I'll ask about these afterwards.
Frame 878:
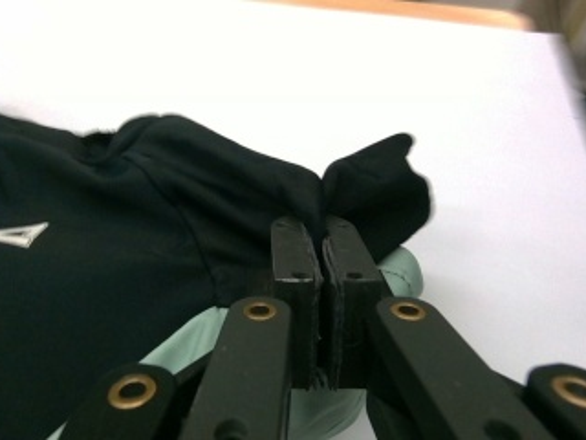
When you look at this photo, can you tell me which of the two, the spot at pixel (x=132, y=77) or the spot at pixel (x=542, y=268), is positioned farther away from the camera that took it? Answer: spot at pixel (x=132, y=77)
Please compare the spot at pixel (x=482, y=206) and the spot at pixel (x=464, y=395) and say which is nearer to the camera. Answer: spot at pixel (x=464, y=395)
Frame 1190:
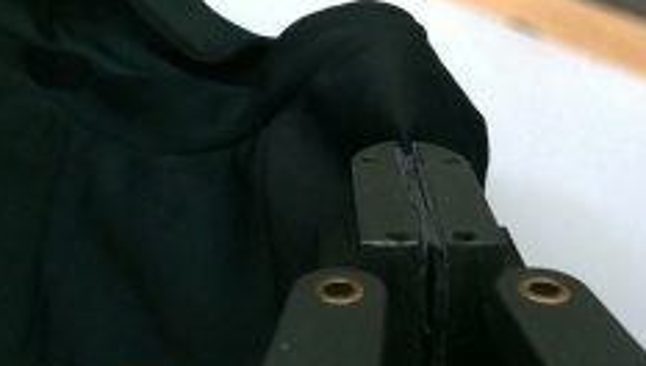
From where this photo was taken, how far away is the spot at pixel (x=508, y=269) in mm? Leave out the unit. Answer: 73
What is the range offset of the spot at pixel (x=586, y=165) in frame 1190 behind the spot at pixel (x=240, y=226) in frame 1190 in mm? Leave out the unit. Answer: 83
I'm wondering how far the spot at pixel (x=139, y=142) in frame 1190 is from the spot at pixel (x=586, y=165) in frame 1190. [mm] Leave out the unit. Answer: 208
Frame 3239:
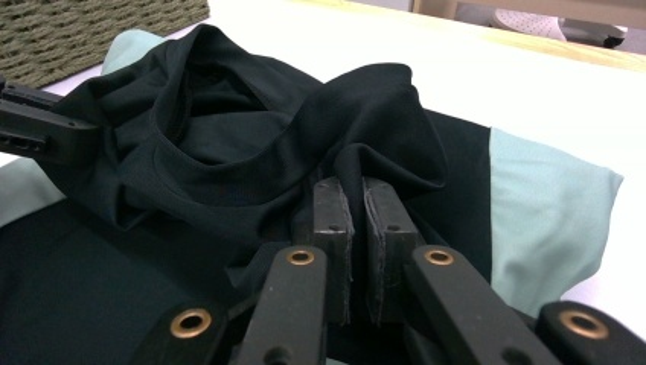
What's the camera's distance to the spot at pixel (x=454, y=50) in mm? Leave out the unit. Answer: 323
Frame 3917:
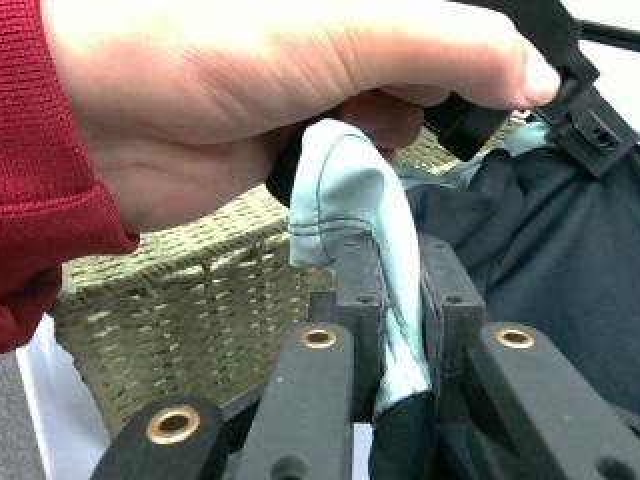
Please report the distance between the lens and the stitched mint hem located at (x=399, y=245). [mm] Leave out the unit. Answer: 93
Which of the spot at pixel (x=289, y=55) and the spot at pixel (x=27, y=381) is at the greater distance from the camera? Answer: spot at pixel (x=27, y=381)
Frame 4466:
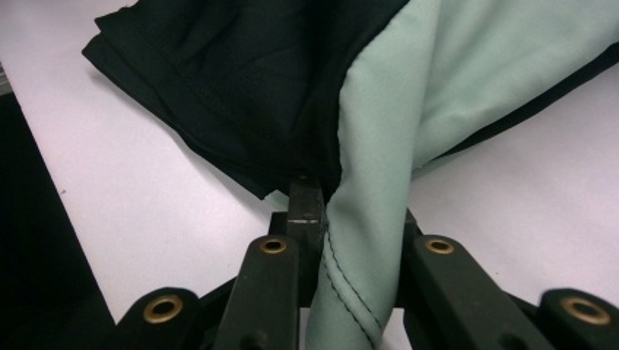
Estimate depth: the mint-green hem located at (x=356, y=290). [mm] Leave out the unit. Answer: 66
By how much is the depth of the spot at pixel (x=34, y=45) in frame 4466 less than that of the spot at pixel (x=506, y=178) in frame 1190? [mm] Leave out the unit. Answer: 132
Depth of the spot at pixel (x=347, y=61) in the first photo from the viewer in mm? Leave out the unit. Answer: 312
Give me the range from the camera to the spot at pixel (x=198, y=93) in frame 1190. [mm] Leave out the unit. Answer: 226
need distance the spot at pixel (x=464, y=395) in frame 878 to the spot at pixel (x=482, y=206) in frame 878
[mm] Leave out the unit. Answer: 187
